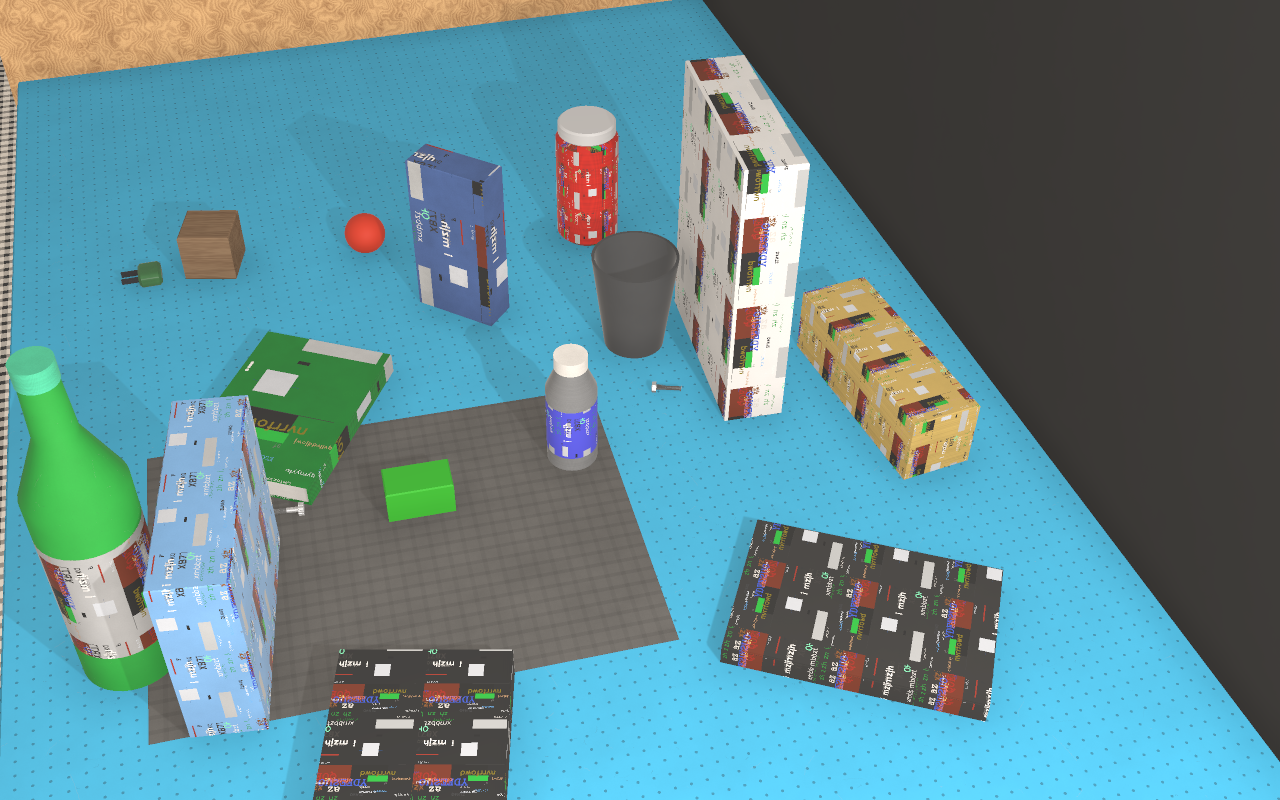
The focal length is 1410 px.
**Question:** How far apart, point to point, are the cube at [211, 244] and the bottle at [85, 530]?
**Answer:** 0.54m

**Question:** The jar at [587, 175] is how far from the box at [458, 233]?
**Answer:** 0.17m

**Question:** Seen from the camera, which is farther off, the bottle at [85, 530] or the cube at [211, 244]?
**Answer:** the cube

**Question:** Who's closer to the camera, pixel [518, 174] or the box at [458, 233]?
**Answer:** the box at [458, 233]

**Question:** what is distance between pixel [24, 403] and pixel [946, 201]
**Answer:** 0.88m

